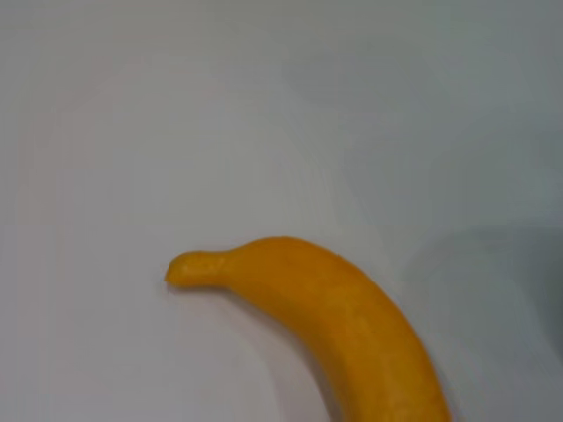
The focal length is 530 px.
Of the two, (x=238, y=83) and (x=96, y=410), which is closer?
(x=96, y=410)

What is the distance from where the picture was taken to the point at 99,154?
282 millimetres

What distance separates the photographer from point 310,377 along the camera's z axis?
210 mm

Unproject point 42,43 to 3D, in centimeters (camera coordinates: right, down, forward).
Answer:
(-14.6, -10.7, 34.0)

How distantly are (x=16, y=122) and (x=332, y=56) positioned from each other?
20.1cm

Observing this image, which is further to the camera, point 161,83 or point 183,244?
point 161,83

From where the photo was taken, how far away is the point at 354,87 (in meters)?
0.345

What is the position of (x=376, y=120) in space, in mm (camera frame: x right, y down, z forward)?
(61, -56, 325)

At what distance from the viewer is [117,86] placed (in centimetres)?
32.0

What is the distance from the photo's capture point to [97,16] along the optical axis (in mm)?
365

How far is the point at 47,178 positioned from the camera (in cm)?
26.7

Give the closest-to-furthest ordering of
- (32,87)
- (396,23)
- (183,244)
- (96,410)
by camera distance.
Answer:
(96,410) < (183,244) < (32,87) < (396,23)

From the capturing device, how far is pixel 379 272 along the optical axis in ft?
0.807

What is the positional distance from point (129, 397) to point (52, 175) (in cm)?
12.6

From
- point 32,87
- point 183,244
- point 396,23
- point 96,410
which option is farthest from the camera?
point 396,23

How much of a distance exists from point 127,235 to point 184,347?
64mm

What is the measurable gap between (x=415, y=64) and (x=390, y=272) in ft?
0.595

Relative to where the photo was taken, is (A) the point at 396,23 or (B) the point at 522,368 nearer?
(B) the point at 522,368

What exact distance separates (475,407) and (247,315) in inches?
3.77

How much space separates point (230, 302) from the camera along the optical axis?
0.747ft

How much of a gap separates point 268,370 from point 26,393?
88mm

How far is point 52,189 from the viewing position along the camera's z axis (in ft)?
0.861

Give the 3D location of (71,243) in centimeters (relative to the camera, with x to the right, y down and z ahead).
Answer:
(-9.1, 1.4, 24.0)
